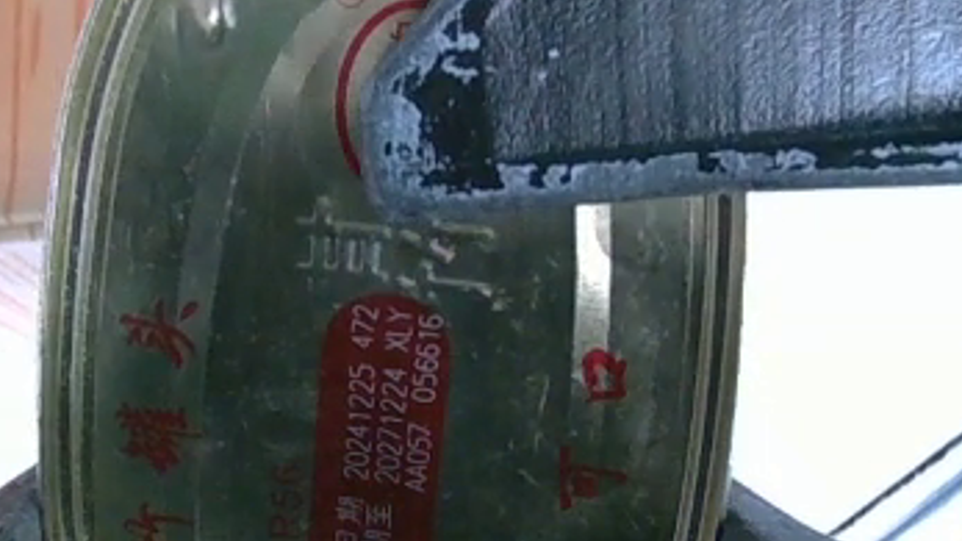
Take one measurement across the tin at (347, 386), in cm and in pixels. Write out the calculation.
True size ≈ 7.0 cm
Endpoints: (43, 370), (729, 408)
Size in pixels = √((729 − 43)² + (408 − 370)²) = 687 px
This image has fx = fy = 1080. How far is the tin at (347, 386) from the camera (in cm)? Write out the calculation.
Depth = focal length × true size ÷ size in pixels = 1080 × 7.0 ÷ 687 = 11.0 cm
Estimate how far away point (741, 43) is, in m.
0.09
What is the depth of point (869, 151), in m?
0.09
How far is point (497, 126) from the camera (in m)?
0.10
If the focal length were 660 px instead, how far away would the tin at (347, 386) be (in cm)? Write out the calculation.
Depth = focal length × true size ÷ size in pixels = 660 × 7.0 ÷ 687 = 6.7 cm
